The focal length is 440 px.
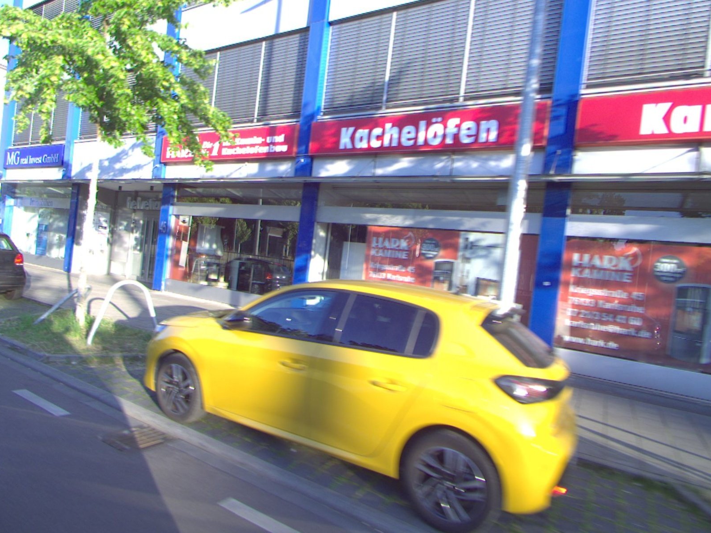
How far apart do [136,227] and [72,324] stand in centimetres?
998

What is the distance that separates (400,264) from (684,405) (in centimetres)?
495

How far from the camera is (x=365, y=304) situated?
334cm

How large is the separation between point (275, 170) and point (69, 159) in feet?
30.2

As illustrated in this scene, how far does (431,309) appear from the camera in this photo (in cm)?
311

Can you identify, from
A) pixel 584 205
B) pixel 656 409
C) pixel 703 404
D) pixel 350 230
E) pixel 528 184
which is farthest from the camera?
pixel 350 230

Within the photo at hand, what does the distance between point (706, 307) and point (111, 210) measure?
17315 millimetres

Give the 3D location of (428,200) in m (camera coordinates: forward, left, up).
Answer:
(10.10, -1.65, 1.45)

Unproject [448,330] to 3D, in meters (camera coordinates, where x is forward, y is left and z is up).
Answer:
(2.98, -0.63, -0.42)

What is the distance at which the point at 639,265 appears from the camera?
695cm

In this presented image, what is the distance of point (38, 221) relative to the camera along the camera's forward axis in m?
16.8

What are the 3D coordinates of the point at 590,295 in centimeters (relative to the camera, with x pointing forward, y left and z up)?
(725, -381, -46)

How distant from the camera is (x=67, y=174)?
581 inches

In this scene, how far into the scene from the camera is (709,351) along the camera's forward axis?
6.46 metres

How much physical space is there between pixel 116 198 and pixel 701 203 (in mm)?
17167

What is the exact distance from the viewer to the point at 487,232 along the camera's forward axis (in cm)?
810

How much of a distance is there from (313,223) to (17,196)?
15371 millimetres

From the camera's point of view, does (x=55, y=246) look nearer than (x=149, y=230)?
No

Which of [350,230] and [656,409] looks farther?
[350,230]

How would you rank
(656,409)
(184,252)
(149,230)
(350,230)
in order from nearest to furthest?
(656,409), (350,230), (184,252), (149,230)

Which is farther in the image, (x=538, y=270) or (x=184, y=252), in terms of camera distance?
(x=184, y=252)

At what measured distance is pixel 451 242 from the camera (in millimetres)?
8449

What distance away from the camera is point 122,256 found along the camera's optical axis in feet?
51.9
